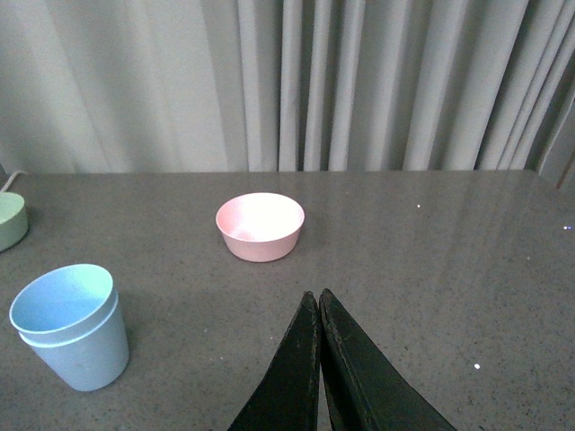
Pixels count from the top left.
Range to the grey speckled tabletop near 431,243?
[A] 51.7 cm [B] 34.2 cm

A

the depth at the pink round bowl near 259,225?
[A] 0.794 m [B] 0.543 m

B

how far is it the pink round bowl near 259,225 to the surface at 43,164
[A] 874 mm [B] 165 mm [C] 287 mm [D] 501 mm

D

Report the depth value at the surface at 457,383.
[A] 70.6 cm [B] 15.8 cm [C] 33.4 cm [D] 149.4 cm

C

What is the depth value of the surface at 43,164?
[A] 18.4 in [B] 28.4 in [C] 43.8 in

B

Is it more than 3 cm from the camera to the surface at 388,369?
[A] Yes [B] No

A

